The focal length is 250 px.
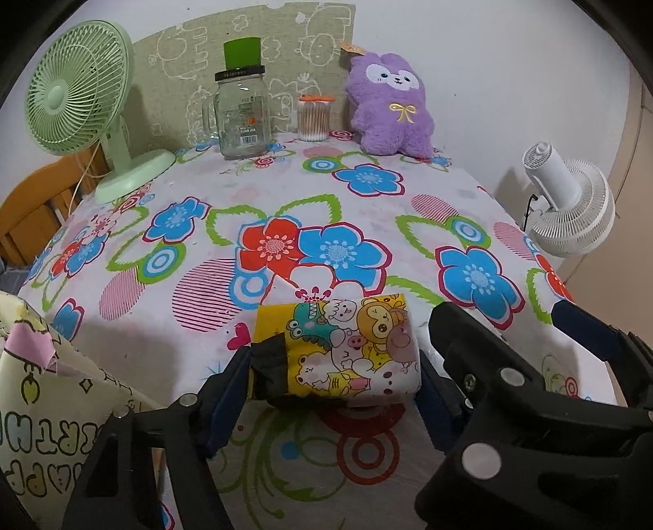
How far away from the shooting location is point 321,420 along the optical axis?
107 mm

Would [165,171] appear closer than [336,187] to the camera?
No

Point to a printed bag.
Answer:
(49, 407)

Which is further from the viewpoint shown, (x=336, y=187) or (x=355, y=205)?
(x=336, y=187)

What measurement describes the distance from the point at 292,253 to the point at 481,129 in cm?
56.5

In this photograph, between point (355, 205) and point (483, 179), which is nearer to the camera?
point (355, 205)

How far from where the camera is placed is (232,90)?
239 mm

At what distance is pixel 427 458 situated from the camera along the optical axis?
0.093 m

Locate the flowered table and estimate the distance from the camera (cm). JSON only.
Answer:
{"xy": [285, 195], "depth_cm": 23.9}

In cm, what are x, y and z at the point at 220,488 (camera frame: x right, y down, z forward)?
(-5.1, 9.5, 8.0)

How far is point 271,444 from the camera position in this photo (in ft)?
0.322

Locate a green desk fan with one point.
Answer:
(77,102)

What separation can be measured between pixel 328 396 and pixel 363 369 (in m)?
0.018

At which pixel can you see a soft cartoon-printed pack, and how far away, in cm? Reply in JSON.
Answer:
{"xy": [346, 346], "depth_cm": 10.3}

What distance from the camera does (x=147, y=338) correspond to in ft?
0.426

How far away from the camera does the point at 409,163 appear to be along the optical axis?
12.40 inches

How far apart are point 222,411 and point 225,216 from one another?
18.8 centimetres

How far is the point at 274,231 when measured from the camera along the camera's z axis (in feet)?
0.653

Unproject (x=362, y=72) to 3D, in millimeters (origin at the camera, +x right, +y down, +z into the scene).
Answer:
(52, -333, 286)

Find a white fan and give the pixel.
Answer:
(571,203)

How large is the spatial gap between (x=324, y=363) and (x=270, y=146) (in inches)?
14.44

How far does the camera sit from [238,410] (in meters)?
0.085

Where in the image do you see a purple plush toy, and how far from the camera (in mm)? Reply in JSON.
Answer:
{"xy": [391, 106], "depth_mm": 288}
